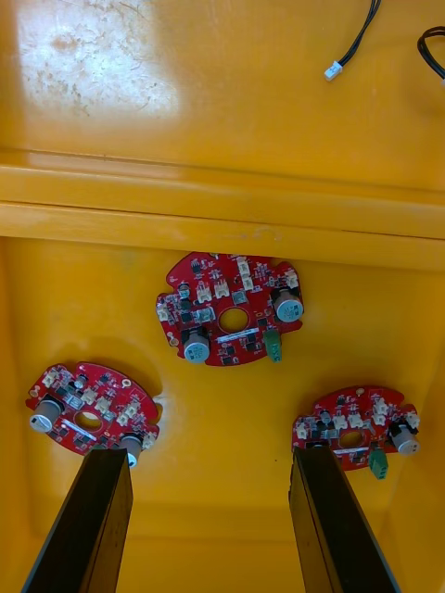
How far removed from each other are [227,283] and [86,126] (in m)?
0.121

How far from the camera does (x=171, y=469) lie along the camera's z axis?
28.8 cm

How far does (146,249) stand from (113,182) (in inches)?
3.02

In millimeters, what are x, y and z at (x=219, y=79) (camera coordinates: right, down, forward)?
(3, -114, 198)

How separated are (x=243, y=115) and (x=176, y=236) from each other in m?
0.093

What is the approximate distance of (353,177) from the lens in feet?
0.713

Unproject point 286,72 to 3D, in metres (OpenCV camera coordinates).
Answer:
(0.040, -0.118, 0.198)

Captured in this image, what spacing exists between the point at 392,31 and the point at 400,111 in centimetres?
4.0

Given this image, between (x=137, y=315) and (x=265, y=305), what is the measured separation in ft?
0.277

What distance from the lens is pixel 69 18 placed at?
0.613ft

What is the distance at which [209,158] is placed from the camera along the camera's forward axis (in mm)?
211

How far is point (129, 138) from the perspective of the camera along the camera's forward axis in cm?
20.7

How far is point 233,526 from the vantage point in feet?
1.026

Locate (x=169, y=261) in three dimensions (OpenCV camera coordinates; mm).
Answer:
(-28, -16, 230)

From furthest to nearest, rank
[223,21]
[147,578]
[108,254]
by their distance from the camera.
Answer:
[147,578] → [108,254] → [223,21]

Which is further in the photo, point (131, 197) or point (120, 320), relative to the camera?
point (120, 320)

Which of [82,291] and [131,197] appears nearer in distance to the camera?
[131,197]

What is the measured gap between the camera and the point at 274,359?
237mm

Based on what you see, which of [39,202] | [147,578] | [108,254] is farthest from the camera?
[147,578]

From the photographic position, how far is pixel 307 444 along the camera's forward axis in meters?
0.270

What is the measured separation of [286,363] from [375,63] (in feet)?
0.626

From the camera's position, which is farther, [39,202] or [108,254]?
[108,254]

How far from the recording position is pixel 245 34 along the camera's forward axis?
192 mm
